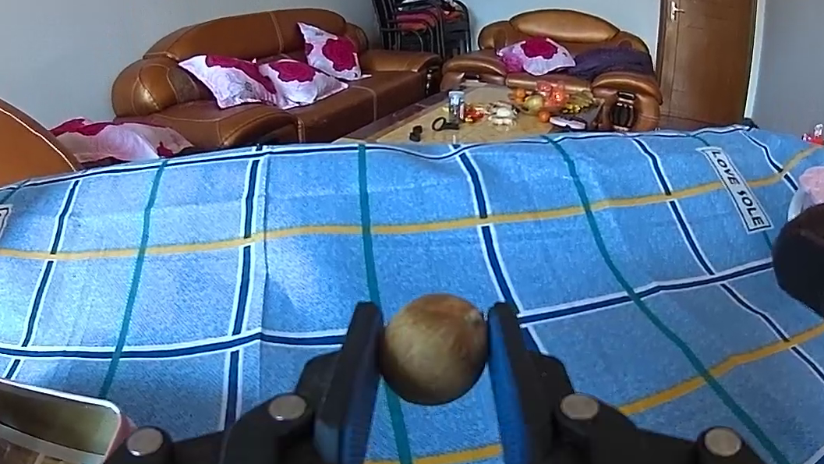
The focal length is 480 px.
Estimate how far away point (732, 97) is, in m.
3.568
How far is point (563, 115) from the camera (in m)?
1.904
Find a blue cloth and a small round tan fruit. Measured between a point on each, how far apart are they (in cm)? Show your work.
Blue cloth: pixel (213, 255), depth ≈ 28.3 cm
Small round tan fruit: pixel (434, 359), depth ≈ 10.3 cm
Offset across the image ≈ 14.2 cm
Depth offset = 28.3 − 10.3 = 18.0 cm
Straight-line distance = √(offset across the image² + depth offset²) = √(14.2² + 18.0²) = 22.9 cm
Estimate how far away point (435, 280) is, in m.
0.284
